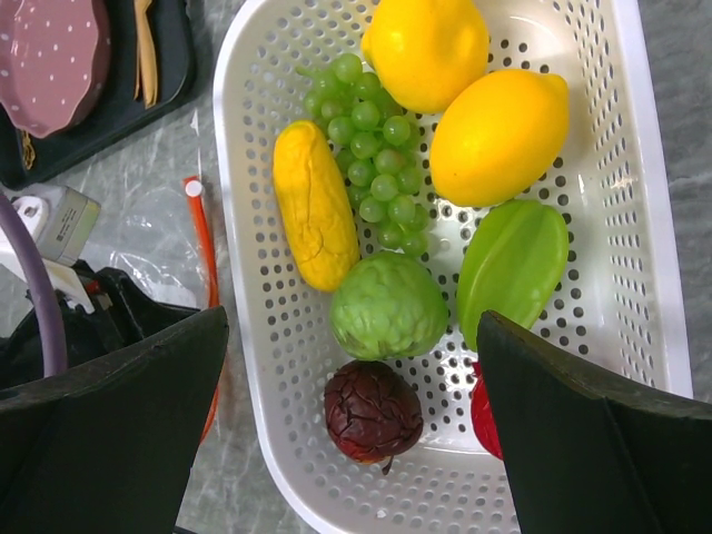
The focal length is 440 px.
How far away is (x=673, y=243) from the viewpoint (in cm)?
18.3

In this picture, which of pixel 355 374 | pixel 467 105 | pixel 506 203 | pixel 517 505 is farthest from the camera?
pixel 355 374

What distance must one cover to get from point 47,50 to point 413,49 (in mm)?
474

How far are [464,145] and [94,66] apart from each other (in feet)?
1.34

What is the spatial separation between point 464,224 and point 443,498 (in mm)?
182

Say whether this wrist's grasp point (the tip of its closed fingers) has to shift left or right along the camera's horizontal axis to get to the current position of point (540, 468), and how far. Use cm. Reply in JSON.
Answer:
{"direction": "right", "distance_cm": 4.4}

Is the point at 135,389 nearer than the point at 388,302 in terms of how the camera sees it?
Yes

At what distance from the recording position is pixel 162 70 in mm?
426

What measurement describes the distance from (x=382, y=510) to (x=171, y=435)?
0.21 metres

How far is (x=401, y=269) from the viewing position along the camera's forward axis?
0.892 feet

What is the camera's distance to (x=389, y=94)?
0.903 feet

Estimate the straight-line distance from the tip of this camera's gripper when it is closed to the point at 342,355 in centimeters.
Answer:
21.0

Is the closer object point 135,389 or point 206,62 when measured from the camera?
point 135,389

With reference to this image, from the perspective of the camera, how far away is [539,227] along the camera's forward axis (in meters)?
0.24

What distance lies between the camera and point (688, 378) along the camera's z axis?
0.603 feet

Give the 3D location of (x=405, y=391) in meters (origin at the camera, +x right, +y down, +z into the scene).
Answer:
(0.027, 0.085, 0.293)

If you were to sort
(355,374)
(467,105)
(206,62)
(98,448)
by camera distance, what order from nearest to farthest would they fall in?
(98,448) → (467,105) → (355,374) → (206,62)

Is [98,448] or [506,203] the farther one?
[506,203]

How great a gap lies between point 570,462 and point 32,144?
2.167 ft

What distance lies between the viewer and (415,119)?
308 mm

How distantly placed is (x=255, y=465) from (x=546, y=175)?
13.96 inches

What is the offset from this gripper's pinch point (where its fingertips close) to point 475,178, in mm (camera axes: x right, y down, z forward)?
(67, -67, 95)

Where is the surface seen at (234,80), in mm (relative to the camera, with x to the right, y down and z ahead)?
(-87, -122, 289)

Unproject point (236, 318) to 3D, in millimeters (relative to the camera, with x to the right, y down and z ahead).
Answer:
(-119, 50, 407)

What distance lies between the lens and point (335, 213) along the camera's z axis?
29.5cm

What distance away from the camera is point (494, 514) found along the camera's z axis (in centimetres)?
26.0

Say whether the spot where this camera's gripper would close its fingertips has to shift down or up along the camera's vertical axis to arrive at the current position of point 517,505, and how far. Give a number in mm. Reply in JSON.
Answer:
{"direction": "down", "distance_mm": 43}
